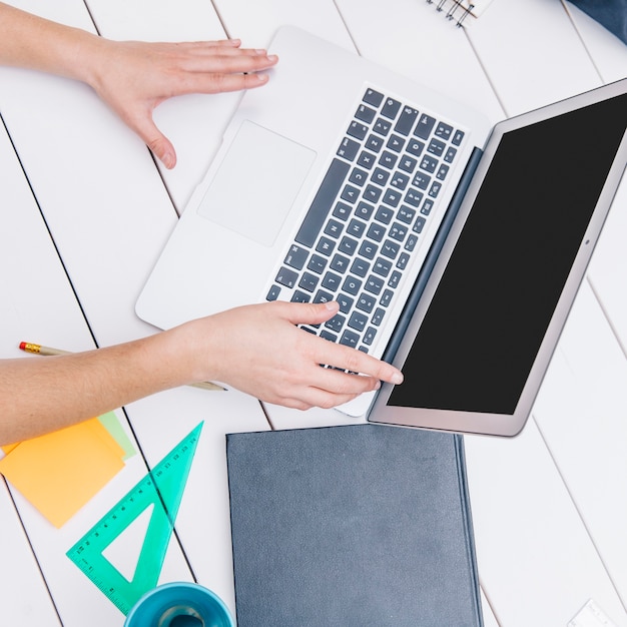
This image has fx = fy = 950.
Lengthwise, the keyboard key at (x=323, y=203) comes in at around 9.3 centimetres.
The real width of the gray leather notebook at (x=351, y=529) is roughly 24.4 centimetres.
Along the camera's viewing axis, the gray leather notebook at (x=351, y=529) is 93.9 centimetres out.
